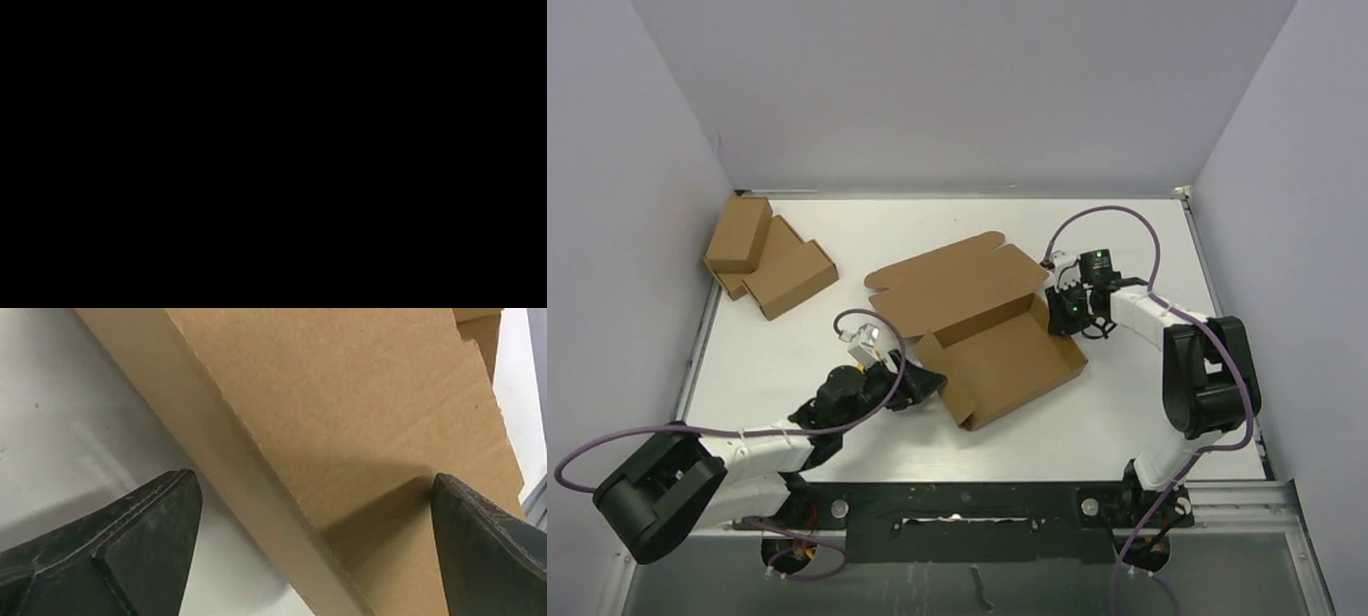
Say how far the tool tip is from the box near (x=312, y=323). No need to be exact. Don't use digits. five centimetres
